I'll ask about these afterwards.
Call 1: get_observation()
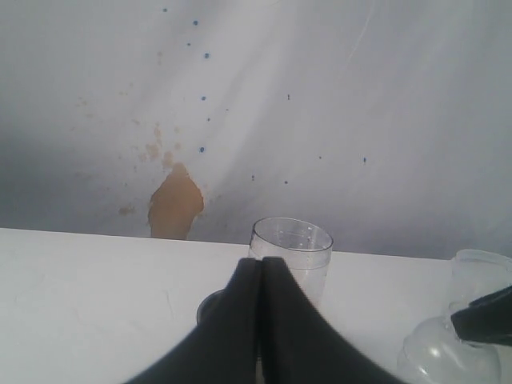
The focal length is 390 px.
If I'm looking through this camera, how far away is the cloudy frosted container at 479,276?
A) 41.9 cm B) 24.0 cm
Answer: A
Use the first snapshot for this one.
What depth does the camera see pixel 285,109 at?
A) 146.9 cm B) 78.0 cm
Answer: B
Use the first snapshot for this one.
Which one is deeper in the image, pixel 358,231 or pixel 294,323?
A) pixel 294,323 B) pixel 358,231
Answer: B
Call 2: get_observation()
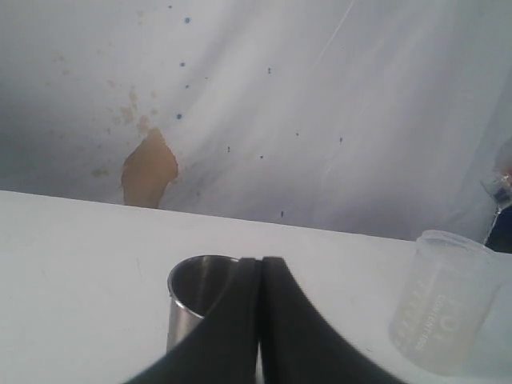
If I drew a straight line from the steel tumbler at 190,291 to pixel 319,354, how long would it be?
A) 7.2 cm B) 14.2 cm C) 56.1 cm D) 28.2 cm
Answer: D
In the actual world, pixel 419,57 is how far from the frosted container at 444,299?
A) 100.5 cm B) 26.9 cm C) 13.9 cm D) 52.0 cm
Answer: D
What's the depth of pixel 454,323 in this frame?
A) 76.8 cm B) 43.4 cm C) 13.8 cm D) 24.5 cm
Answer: B
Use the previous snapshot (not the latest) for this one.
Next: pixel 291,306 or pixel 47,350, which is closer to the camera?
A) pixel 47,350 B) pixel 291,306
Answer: B
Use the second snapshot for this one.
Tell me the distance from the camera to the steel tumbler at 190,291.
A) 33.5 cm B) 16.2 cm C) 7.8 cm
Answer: A
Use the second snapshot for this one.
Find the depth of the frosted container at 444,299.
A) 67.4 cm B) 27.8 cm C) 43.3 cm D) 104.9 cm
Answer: C
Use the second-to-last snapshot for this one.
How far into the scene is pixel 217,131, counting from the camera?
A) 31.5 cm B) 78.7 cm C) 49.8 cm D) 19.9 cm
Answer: B
